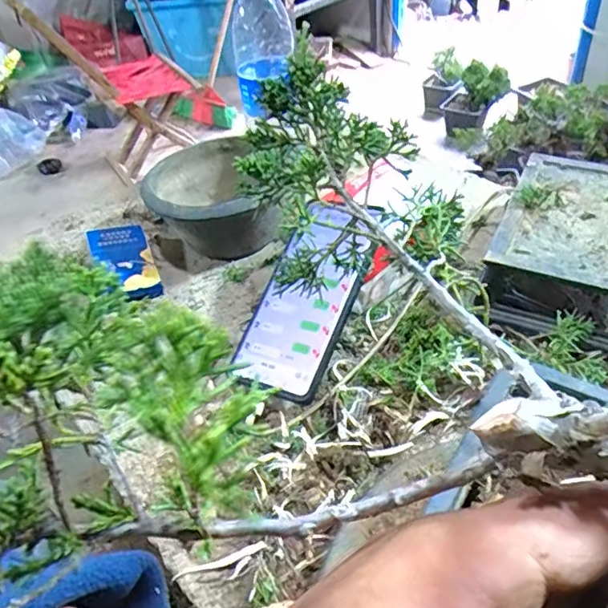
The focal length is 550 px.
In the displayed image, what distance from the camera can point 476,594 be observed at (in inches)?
4.77

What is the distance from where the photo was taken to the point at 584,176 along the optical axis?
1.689 feet

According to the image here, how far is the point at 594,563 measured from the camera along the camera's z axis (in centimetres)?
13.2

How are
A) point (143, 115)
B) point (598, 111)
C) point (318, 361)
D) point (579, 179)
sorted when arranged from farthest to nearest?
point (143, 115) > point (598, 111) > point (579, 179) > point (318, 361)

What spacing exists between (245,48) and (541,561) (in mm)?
545

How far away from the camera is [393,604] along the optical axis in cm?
11.7

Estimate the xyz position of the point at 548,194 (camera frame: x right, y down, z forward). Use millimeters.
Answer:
(207, -93, 469)

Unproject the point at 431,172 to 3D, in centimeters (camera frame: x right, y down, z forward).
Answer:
(13.4, -13.9, 58.4)

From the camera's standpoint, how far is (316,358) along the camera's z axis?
0.40 meters

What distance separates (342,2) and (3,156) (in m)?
1.40

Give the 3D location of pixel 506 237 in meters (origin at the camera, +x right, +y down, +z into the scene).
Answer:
(0.160, -0.052, 0.439)

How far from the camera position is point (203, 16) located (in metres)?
1.99

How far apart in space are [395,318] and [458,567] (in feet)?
1.14

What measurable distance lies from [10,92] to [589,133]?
192.8 cm

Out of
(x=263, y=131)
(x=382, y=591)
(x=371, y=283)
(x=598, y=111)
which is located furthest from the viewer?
(x=598, y=111)

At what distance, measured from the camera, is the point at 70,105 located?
2.01m

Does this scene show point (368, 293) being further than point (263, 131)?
Yes

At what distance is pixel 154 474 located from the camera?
0.39 meters

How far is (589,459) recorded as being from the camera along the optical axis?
12.9 centimetres

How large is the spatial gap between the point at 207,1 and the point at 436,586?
221.5 centimetres

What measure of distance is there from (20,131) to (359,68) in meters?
1.31

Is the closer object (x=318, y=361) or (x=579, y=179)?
(x=318, y=361)

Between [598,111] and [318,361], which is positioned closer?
[318,361]
